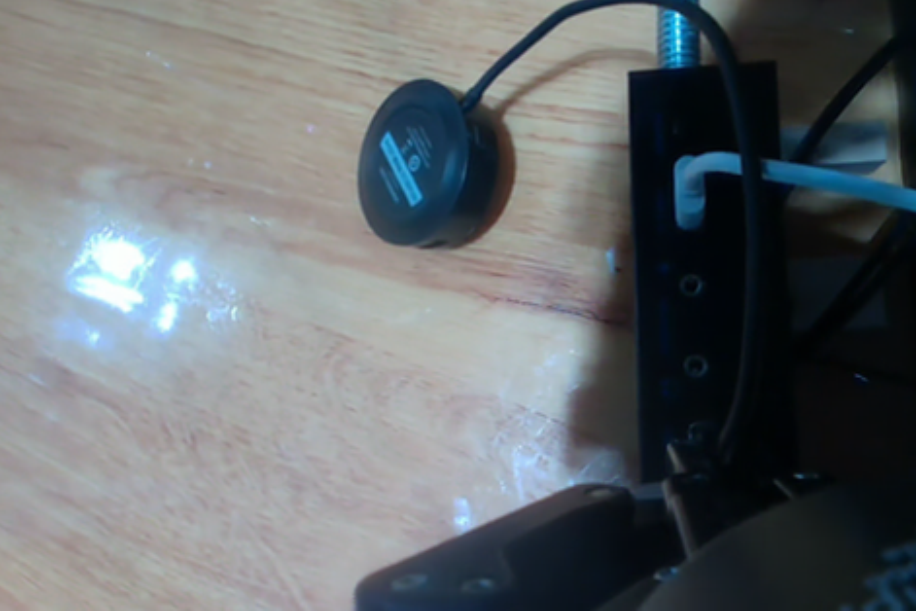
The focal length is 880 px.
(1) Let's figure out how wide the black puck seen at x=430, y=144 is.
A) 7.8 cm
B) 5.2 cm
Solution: B
